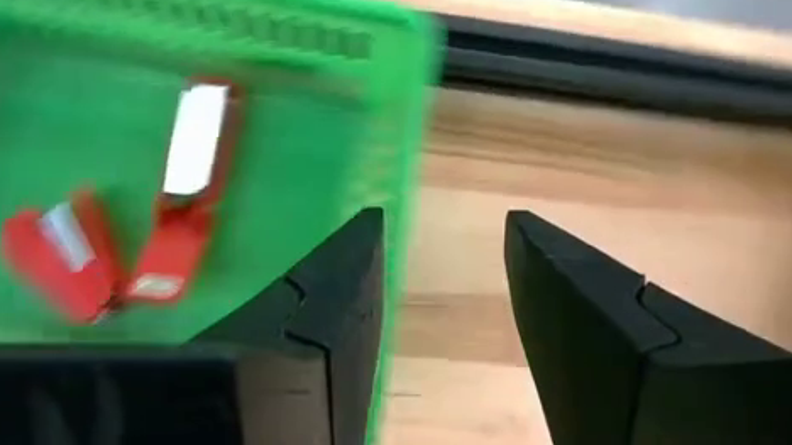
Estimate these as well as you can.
- To set a cup down right next to the long red stapler, which side of the image should it go on, left or right? Answer in JSON.
- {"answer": "left"}
- Swinging the camera right or left would put the long red stapler closer to the centre of view. Which is it? Answer in JSON.
- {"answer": "left"}
